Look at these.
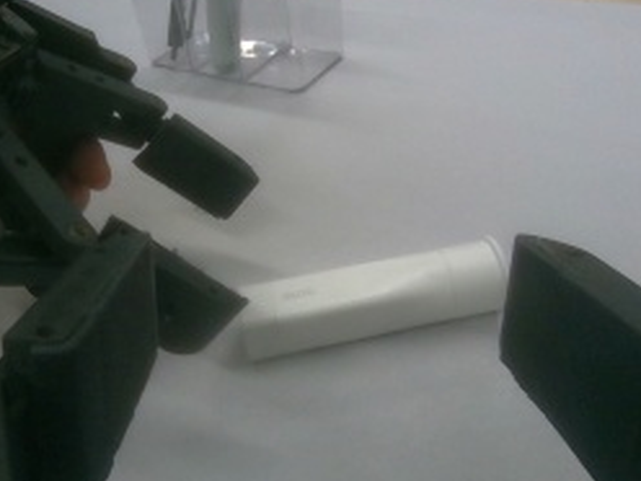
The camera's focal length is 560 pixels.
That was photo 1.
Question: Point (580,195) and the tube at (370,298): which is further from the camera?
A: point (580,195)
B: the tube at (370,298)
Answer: A

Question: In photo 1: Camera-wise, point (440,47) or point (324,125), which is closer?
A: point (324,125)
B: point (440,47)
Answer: A

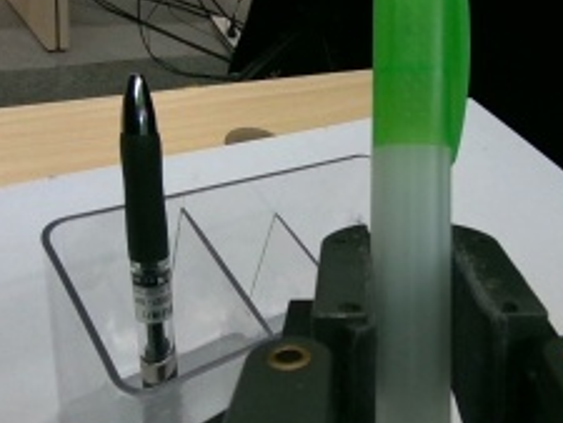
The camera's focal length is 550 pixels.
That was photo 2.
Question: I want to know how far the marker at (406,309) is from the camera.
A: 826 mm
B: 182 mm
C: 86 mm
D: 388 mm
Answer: C

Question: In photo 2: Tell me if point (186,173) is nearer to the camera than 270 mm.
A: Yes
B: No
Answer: B

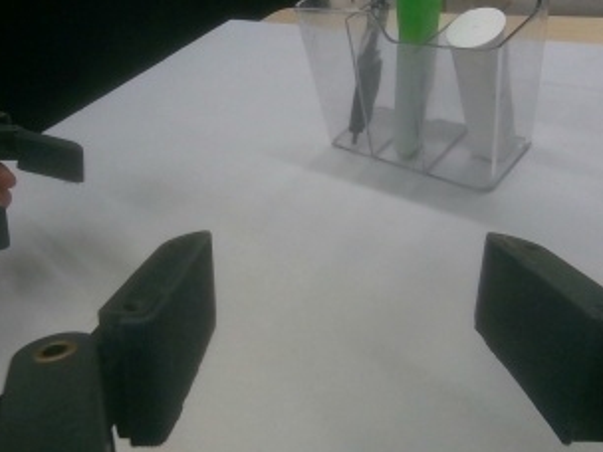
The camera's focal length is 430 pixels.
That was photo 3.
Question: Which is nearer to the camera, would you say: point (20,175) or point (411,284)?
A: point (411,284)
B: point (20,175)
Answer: A

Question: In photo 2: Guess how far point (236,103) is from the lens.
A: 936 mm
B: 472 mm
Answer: B

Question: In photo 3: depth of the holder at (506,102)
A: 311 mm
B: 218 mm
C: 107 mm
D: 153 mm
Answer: B

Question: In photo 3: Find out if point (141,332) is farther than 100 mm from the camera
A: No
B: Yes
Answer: A

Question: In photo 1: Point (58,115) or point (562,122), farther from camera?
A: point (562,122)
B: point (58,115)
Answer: A

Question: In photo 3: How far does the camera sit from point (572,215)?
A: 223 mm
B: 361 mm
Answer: A

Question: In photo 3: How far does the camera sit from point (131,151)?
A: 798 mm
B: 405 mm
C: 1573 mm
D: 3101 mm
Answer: B

